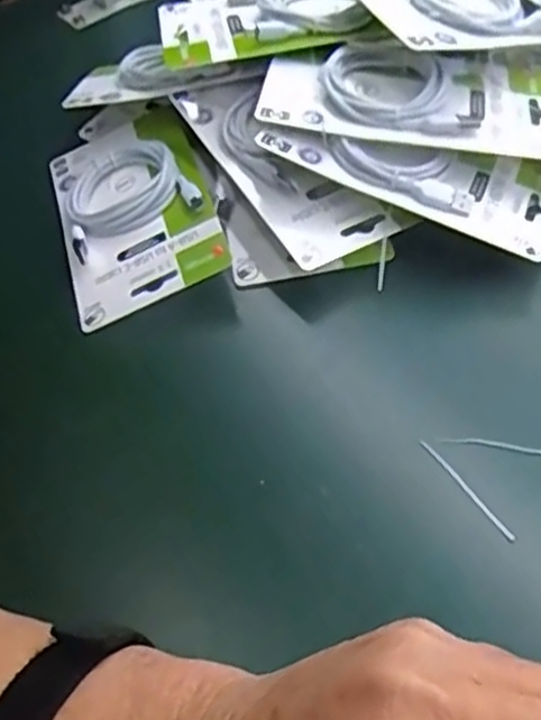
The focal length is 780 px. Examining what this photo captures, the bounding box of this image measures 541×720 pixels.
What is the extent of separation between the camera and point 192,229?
1.572ft

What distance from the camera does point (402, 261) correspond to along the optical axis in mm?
469

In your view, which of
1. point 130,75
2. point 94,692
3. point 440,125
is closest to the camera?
point 94,692

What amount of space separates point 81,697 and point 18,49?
65.9 centimetres

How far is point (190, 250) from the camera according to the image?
1.555 feet

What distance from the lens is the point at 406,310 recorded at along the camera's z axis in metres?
0.480

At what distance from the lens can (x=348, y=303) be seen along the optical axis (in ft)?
1.567

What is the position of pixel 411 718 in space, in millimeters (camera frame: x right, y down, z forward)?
(33, 83, 173)

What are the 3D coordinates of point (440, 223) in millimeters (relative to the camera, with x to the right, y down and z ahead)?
(98, -78, 445)

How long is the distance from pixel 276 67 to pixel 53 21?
1.064ft

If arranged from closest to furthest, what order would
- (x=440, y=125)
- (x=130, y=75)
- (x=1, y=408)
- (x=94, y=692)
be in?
1. (x=94, y=692)
2. (x=440, y=125)
3. (x=130, y=75)
4. (x=1, y=408)

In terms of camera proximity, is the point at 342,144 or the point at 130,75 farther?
the point at 130,75

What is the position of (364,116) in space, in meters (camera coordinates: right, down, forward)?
(0.054, -0.140, 0.450)

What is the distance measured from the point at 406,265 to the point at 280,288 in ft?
0.257

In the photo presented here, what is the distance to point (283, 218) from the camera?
0.465 meters

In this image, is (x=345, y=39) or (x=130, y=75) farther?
(x=130, y=75)

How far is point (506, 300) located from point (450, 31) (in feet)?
0.516

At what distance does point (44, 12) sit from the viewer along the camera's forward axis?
71.6 centimetres

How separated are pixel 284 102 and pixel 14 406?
1.323 ft

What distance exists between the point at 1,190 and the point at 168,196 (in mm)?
443

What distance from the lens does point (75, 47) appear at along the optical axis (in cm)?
72.7

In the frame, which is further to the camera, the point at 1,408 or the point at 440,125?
the point at 1,408

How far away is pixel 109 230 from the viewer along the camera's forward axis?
0.503 metres
